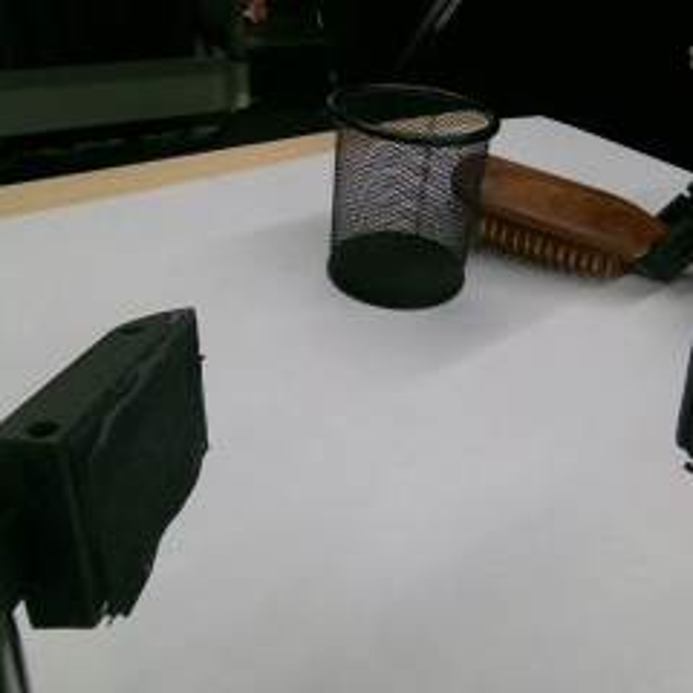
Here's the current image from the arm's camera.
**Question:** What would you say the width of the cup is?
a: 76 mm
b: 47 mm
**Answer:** a

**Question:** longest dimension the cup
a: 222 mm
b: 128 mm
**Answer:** b

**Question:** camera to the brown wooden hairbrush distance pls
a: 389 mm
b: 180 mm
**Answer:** a

